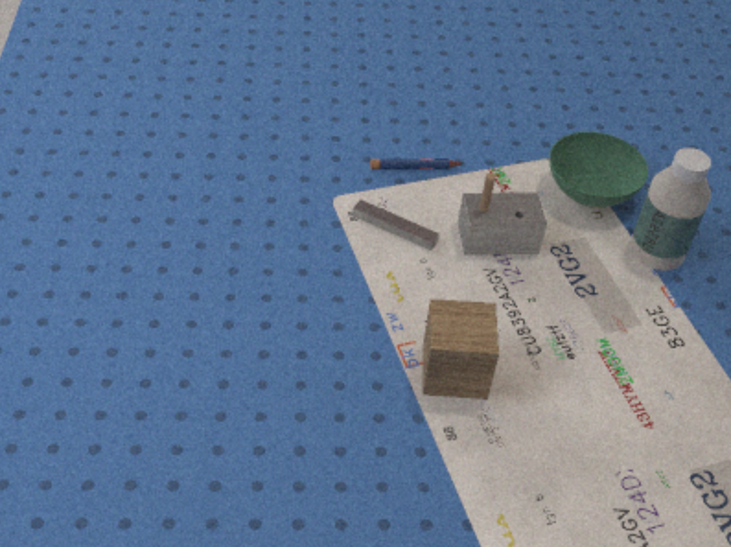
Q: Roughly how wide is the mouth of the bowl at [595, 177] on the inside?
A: around 0.092 meters
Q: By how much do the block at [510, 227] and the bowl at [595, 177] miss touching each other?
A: around 0.030 meters
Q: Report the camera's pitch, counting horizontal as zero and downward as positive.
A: around 47°
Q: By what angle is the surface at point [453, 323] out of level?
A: around 0°
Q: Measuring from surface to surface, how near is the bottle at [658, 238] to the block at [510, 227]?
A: around 0.086 meters
